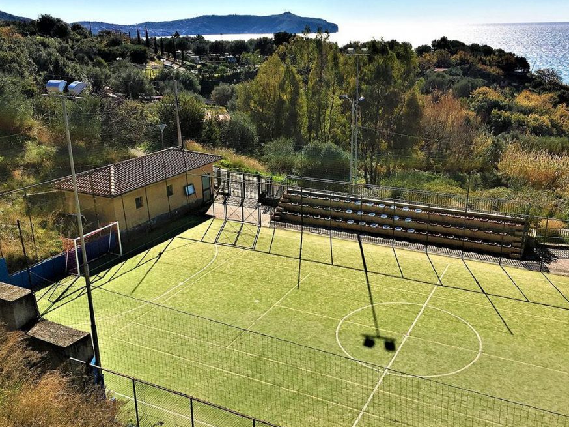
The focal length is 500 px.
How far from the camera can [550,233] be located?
76.8 ft

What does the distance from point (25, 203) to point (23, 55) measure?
3158 cm

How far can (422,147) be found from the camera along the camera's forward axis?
117 ft

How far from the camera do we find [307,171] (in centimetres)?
3205

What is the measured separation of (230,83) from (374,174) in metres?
44.7

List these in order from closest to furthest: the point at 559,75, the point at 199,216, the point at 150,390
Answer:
1. the point at 150,390
2. the point at 199,216
3. the point at 559,75

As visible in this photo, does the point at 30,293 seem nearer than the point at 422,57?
Yes

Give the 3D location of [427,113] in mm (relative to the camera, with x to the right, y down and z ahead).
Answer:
(11214, -7866, 39178)

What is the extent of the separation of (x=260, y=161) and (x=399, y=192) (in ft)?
39.6

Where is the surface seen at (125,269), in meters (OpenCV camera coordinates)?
(-6.36, 2.25, 20.53)

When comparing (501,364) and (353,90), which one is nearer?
(501,364)

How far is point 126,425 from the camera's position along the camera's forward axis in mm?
11401

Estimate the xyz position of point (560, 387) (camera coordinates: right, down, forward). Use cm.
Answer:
(720, 453, 1293)

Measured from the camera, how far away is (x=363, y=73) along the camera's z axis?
3449 cm

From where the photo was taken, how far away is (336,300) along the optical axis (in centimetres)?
1776

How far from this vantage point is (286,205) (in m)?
26.5

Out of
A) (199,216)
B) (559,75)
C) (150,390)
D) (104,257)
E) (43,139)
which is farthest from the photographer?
(559,75)

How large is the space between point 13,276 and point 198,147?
21.4m

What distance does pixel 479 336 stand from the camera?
15.4 meters

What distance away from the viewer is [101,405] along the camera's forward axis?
1155cm

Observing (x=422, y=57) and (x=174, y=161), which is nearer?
(x=174, y=161)

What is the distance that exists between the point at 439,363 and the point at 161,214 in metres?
16.1

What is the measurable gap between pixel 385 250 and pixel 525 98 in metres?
46.1
